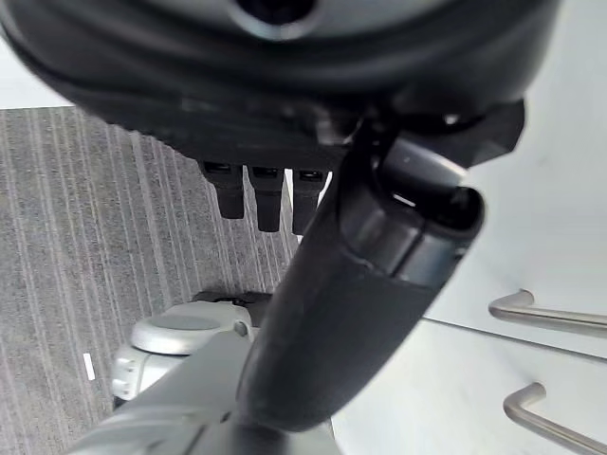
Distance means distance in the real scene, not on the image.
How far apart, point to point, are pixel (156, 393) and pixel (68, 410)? 56.9 cm
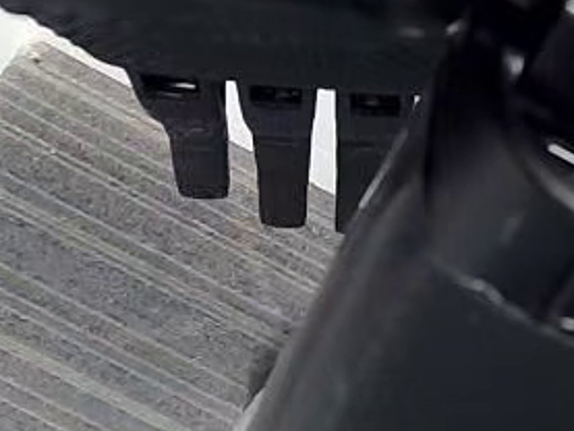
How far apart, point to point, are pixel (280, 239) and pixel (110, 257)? 16.6 cm
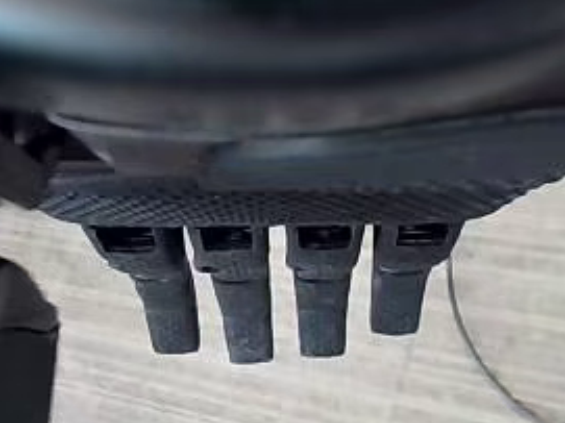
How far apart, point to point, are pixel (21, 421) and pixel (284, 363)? 66.7 cm
